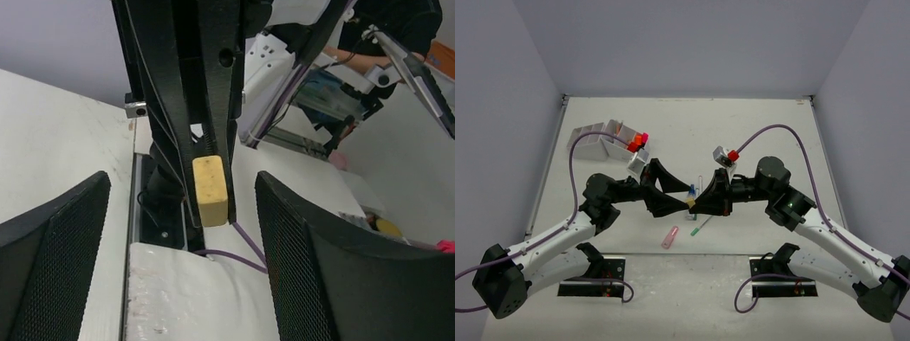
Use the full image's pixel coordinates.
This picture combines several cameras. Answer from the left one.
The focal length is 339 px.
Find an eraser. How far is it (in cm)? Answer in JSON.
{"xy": [209, 191], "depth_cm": 15.3}
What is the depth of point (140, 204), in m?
0.536
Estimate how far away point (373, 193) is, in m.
2.485
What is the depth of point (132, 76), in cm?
20.6
